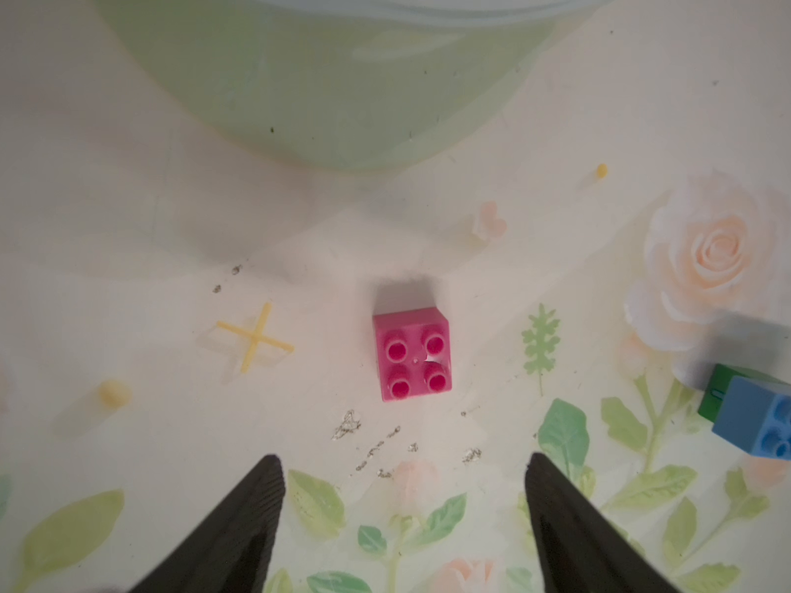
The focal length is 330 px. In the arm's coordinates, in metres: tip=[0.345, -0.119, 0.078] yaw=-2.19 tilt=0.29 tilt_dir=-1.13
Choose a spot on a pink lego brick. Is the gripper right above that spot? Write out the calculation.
Pink lego brick: at (414, 353)
Going straight down, the gripper lands at: (391, 388)
Gap right in the image ≈ 0.011 m
Gap up in the image ≈ 0.013 m
Image right, in the arm's axes = (cos(yaw), sin(yaw)) = (cos(-2.19), sin(-2.19)) = (-0.580, -0.814)
Image up, in the arm's axes = (-sin(yaw), cos(yaw)) = (0.814, -0.580)
Move = gap right × image right + gap up × image up = 0.011 × (-0.580, -0.814) + 0.013 × (0.814, -0.580) = (0.004, -0.016) m
Target = tip + move = (0.345, -0.119) + (0.004, -0.016) = (0.349, -0.135) m
Length of the move = √(0.004² + (-0.016)²) = 0.016 m
Lined up (within 0.02 m)? 0.016 < 0.02, so yes
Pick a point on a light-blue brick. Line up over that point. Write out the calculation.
Light-blue brick: at (786, 421)
Going straight down, the gripper lands at: (391, 388)
Gap right in the image ≈ 0.189 m
Gap up in the image ≈ -0.025 m
Image right, in the arm's axes = (cos(yaw), sin(yaw)) = (cos(-2.19), sin(-2.19)) = (-0.580, -0.814)
Image up, in the arm's axes = (-sin(yaw), cos(yaw)) = (0.814, -0.580)
Move = gap right × image right + gap up × image up = 0.189 × (-0.580, -0.814) + (-0.025) × (0.814, -0.580) = (-0.130, -0.139) m
Target = tip + move = (0.345, -0.119) + (-0.130, -0.139) = (0.215, -0.258) m
Length of the move = √((-0.130)² + (-0.139)²) = 0.190 m
Lined up already (within 0.02 m)? 0.190 ≥ 0.02, so no
